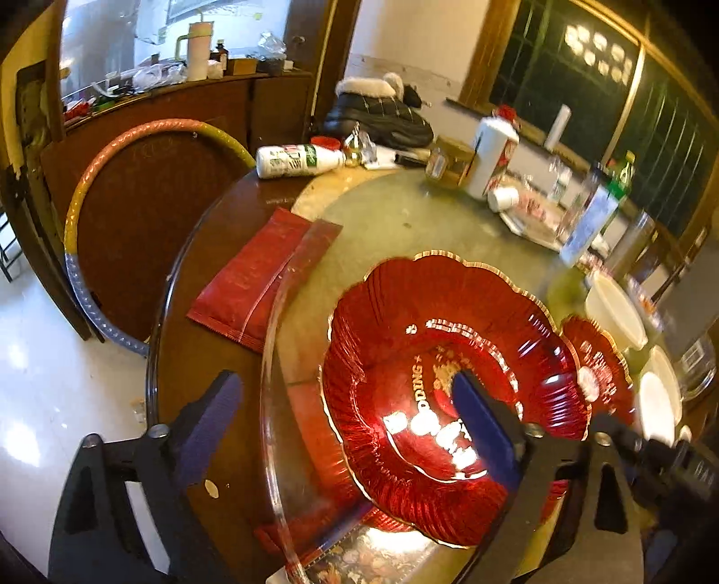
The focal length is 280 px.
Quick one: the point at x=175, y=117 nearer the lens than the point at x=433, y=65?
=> Yes
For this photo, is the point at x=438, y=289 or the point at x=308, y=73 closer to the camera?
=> The point at x=438, y=289
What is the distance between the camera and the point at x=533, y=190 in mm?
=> 715 mm
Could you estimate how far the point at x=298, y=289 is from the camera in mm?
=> 249 mm
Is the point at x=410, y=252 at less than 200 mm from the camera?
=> No
